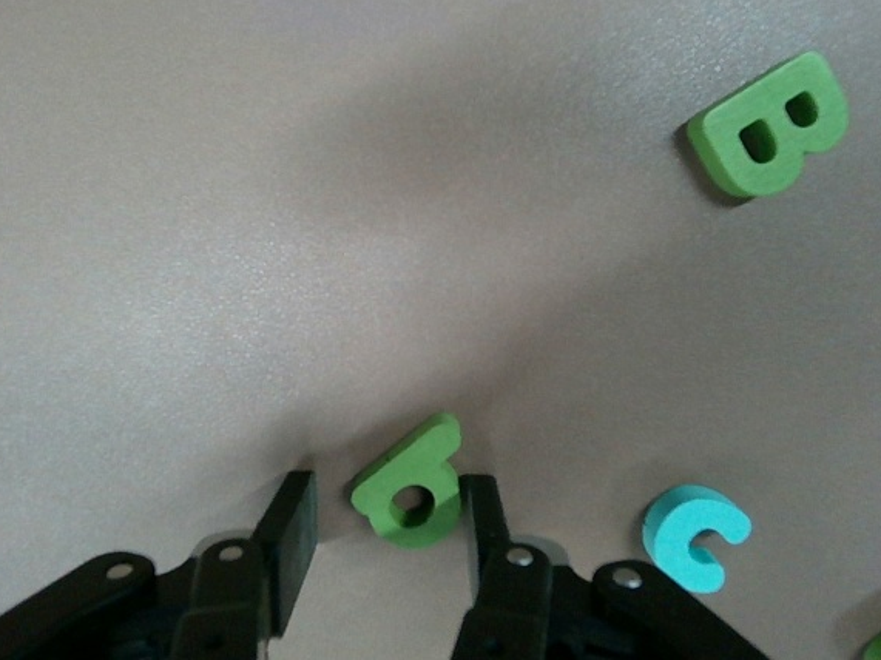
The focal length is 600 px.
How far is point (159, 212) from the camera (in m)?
0.147
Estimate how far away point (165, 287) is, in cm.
14.9
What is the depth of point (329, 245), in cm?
14.8
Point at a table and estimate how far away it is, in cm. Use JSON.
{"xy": [317, 151], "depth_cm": 14.5}
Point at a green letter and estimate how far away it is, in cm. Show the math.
Pixel: (411, 486)
Endpoints: (392, 447), (454, 525)
Apparent span = √((454 - 392)² + (525 - 447)²) = 100 px
True span ≈ 2.5 cm
Distance from the camera = focal length · true span / apparent span = 600 · 2.5 / 100 = 15.0 cm
